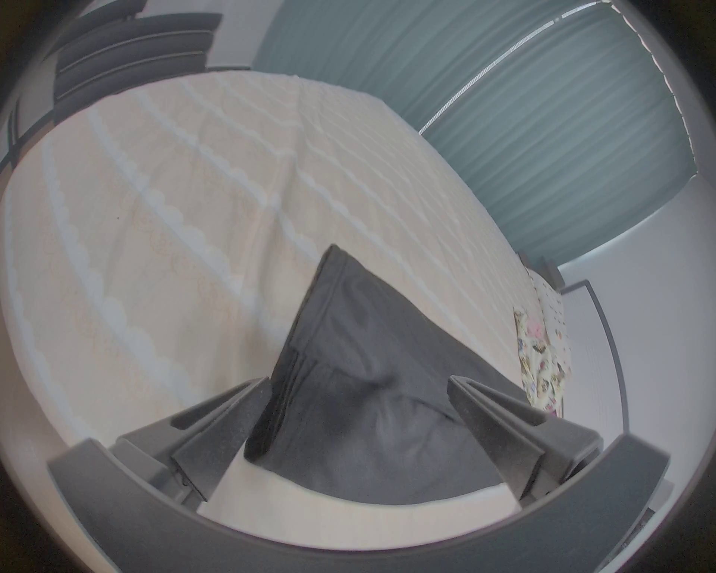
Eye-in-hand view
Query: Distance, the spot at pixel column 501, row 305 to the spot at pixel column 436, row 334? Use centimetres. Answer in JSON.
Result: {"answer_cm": 37.9}
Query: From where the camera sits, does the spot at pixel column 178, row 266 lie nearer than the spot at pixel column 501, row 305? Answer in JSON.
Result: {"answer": true}
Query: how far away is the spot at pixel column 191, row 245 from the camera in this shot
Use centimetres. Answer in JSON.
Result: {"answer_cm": 11.4}
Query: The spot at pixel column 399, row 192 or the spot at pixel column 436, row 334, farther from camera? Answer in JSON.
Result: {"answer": "spot at pixel column 399, row 192"}
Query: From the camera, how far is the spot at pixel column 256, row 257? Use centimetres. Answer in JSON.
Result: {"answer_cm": 13.9}
